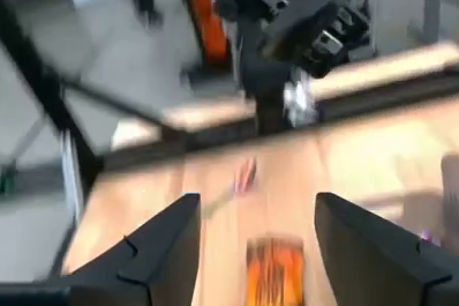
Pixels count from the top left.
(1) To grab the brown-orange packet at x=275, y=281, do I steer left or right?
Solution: right
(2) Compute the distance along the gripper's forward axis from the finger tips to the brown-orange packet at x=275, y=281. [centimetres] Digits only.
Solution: 24.7
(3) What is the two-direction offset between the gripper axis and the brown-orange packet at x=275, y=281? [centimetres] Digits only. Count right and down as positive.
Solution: (5.1, 24.1)
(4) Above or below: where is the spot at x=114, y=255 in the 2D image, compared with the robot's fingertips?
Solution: below
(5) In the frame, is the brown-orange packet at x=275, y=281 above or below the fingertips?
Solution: below
